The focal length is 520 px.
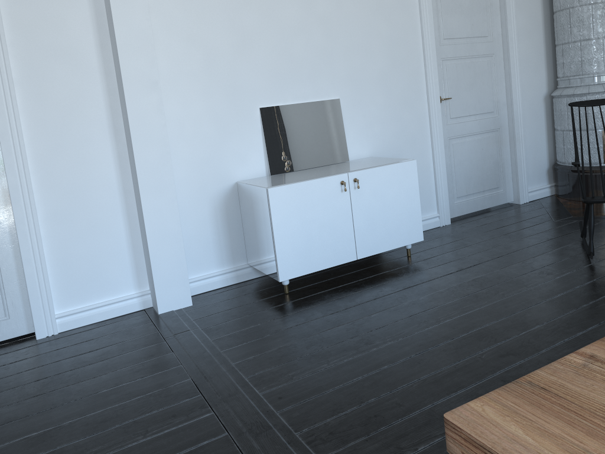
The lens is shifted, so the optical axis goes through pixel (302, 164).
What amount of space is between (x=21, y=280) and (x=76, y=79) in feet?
4.20

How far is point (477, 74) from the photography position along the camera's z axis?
490 cm

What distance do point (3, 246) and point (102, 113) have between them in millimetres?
990

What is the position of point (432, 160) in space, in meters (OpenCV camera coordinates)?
(1.15, -0.04, 4.62)

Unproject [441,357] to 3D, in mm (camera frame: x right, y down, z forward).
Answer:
(641, 889, 2398)

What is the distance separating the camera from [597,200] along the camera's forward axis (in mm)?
3371

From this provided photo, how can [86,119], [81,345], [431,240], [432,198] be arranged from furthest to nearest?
1. [432,198]
2. [431,240]
3. [86,119]
4. [81,345]

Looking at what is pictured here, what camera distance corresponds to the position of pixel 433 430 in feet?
6.23

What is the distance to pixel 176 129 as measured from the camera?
3542mm

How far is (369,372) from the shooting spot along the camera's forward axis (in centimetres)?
235

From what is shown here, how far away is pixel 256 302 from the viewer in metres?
3.37

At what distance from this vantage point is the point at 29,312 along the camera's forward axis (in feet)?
10.6

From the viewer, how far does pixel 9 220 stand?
3.15m

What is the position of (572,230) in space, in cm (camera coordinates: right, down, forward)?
(213, 51, 410)

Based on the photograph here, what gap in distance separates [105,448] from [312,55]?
9.53 feet

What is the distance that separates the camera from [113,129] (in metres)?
3.35

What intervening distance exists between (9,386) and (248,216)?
5.54 feet

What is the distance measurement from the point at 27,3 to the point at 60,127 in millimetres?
752

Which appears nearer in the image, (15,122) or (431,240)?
(15,122)

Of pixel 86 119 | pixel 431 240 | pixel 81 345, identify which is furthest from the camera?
pixel 431 240

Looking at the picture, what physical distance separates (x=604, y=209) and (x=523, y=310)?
92.9 inches

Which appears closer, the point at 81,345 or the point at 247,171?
the point at 81,345

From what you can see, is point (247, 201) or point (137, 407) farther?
point (247, 201)
